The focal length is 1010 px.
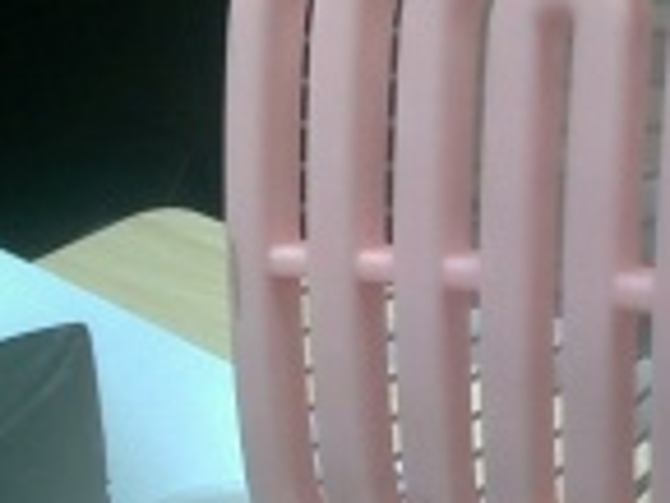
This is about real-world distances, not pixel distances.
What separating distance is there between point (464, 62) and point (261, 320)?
0.036 meters

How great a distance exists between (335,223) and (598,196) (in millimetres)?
27

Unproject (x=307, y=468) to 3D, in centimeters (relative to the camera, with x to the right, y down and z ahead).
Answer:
(-0.2, 2.2, 10.1)

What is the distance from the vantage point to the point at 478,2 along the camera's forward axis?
0.259ft

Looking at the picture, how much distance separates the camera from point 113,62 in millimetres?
1474

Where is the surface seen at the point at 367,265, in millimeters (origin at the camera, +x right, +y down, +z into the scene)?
(3, 1, 89)

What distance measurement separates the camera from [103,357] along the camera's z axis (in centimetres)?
39.1

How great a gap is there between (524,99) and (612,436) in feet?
0.093

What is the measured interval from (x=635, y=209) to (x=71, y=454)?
51 mm

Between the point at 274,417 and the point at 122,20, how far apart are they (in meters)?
1.441

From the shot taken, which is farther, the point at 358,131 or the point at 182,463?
the point at 182,463

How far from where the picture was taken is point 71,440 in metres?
0.089

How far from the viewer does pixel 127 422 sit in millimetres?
354

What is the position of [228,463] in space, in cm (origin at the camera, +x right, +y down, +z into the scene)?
(-3.2, 6.8, 32.6)

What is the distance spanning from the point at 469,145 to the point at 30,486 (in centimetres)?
4.4

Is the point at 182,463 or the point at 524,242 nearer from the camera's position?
the point at 524,242

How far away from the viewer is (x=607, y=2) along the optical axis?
0.234 feet

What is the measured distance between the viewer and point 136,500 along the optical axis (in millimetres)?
318

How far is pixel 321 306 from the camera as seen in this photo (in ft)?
0.303

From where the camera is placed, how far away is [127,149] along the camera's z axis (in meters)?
1.514
